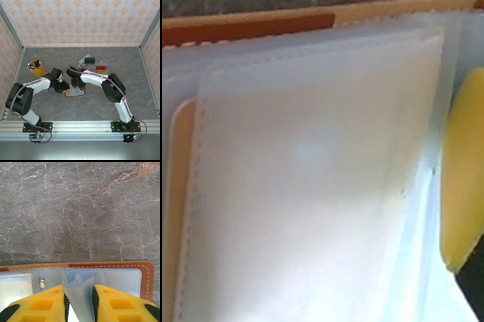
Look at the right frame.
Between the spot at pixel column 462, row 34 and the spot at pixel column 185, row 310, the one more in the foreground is the spot at pixel column 185, row 310.
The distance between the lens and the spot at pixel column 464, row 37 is 12.5 cm.
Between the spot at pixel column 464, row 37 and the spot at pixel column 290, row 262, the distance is 5.3 cm.
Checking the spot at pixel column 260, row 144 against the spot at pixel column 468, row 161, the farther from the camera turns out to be the spot at pixel column 468, row 161.
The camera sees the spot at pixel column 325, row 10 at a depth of 11.0 cm.
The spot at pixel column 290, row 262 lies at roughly 11.2 cm from the camera.
